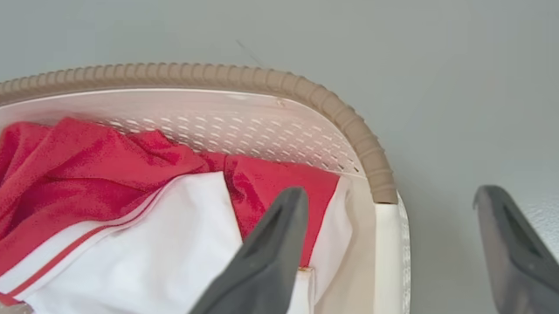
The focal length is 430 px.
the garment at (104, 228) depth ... 26.7 cm
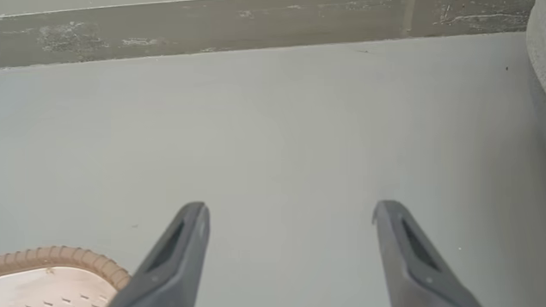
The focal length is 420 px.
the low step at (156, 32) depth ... 53.9 cm
